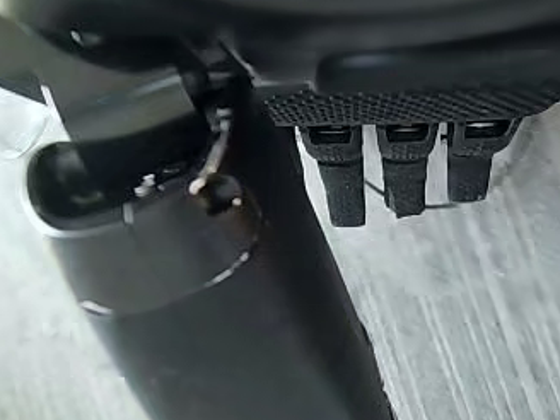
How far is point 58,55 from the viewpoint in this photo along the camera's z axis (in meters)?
0.065

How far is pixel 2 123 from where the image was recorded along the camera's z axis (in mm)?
1034

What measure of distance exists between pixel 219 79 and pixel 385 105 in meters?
0.024

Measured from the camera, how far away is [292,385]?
0.078 meters

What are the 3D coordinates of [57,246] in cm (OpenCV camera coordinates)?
(-2.8, 0.5, 6.9)

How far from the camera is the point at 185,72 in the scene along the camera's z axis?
0.065 m

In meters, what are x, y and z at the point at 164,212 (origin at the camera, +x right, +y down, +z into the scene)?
(-0.014, 0.000, 0.065)

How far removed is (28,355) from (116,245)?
3.627ft

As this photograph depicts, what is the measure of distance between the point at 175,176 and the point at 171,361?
0.090ft

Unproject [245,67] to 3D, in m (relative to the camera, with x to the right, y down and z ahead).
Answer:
(-0.004, -0.017, 0.065)

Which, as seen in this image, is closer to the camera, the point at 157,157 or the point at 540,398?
the point at 157,157

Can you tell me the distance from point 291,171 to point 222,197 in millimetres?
14

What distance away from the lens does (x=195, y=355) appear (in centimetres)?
7.5

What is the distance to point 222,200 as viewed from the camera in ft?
0.219

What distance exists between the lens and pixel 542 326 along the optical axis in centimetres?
52.2

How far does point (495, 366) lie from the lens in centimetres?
55.0

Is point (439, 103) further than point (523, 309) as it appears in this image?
No

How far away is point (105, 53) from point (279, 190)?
27 millimetres

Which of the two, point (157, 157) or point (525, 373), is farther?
point (525, 373)

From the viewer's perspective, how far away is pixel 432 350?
0.591m

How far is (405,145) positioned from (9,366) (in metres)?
1.144

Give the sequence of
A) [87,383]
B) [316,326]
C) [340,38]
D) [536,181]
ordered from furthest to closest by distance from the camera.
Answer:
[87,383], [536,181], [316,326], [340,38]

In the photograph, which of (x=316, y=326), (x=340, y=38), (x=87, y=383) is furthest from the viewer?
(x=87, y=383)
